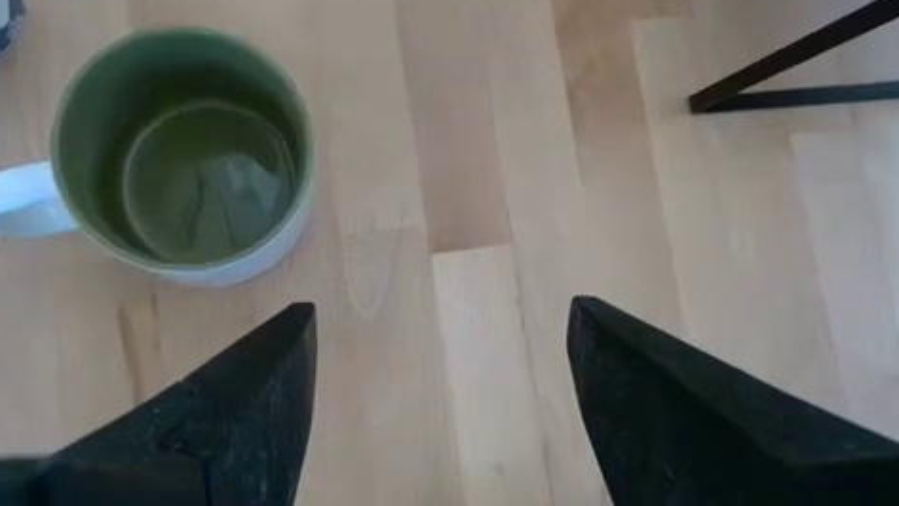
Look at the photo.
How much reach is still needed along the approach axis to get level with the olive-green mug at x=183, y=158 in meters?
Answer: 0.207
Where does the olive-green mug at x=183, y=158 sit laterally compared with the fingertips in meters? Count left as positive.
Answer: 0.112
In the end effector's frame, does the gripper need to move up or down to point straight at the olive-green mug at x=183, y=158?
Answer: down
